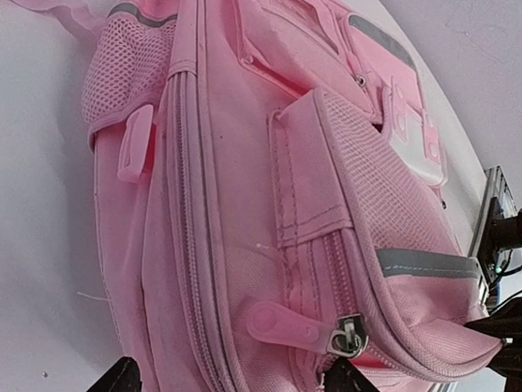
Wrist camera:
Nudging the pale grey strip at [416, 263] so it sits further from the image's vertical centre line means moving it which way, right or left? Right.
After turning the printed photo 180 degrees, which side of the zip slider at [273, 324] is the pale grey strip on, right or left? Left.
